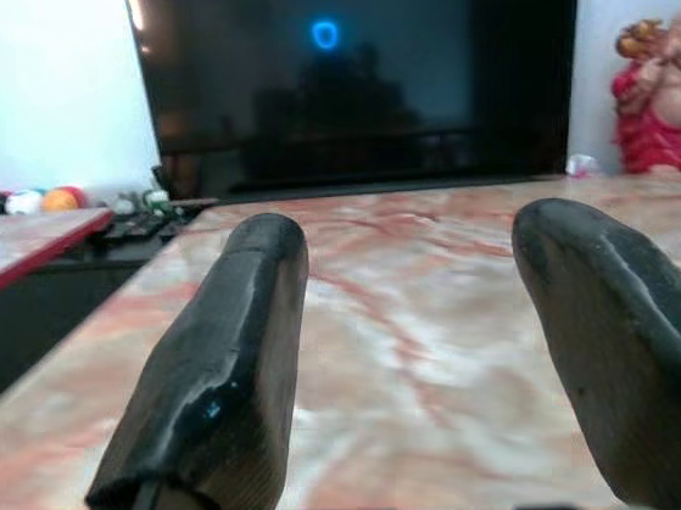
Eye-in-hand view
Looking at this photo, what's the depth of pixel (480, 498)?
Somewhere near 25.2 cm.
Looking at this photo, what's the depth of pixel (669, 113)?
Somewhere near 112.0 cm.
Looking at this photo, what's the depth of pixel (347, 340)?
Somewhere near 41.0 cm.
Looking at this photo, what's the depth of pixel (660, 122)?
Somewhere near 113.9 cm.
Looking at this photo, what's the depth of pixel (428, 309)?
Somewhere near 44.4 cm.
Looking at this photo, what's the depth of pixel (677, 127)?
Somewhere near 113.2 cm.
